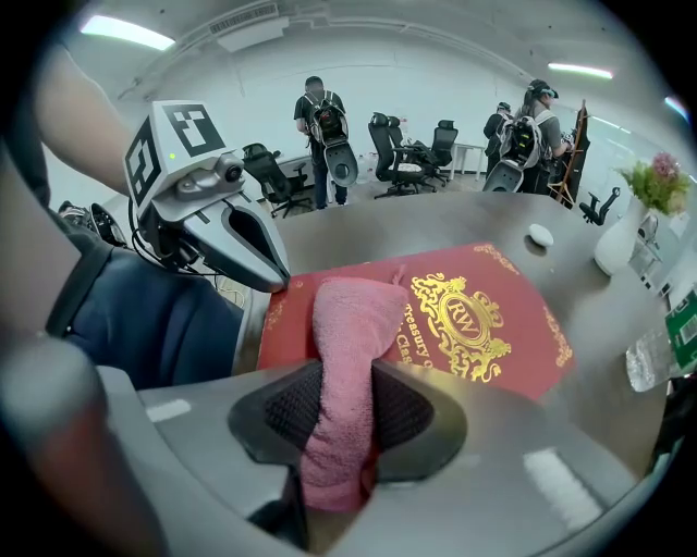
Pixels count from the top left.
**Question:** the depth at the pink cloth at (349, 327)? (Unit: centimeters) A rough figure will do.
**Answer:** approximately 11 cm

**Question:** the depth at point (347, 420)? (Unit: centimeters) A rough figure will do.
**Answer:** approximately 8 cm

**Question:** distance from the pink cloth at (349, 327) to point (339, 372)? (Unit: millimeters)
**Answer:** approximately 29 mm

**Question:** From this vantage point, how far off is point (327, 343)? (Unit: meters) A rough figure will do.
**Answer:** approximately 0.10 m

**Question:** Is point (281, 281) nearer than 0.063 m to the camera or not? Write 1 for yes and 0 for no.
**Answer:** 0

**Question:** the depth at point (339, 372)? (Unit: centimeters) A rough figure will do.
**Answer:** approximately 9 cm

